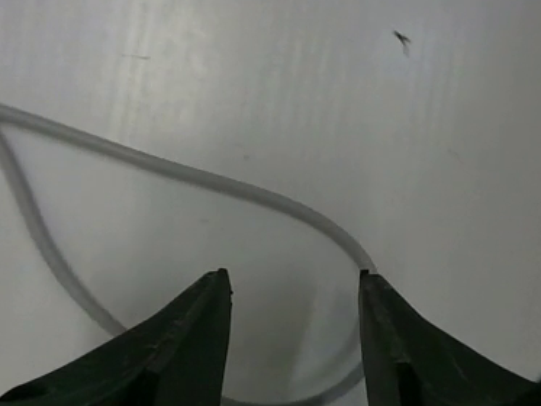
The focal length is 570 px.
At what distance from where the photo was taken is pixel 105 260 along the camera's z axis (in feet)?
0.554

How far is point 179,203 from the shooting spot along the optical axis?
0.170 m

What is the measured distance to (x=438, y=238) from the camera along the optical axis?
0.586ft

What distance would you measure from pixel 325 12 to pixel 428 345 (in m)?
0.112

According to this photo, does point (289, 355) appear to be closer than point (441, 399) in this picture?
No

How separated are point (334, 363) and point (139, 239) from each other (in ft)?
0.234

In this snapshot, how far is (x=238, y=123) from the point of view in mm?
170

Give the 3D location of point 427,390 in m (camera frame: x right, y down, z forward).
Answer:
(0.020, 0.024, 0.070)

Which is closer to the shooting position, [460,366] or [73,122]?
[460,366]

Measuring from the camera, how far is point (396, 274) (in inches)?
7.02

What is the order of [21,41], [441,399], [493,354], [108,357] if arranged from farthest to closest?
[493,354] > [21,41] > [108,357] > [441,399]

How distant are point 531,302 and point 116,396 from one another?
0.510ft

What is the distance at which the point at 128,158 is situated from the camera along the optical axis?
167 millimetres

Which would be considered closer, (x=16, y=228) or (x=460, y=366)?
(x=460, y=366)

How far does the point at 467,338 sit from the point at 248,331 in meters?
0.073

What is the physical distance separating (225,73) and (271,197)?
3.9 cm

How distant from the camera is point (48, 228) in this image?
0.547 feet

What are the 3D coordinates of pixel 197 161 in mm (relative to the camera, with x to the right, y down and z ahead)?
(-21, -12, 169)

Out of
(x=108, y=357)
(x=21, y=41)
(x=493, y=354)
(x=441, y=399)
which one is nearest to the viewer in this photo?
(x=441, y=399)

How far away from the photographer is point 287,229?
17.4 cm

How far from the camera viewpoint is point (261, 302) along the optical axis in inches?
6.88

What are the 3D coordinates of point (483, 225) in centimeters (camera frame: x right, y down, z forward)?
(7.0, 0.7, 18.0)

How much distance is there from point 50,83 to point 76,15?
20mm
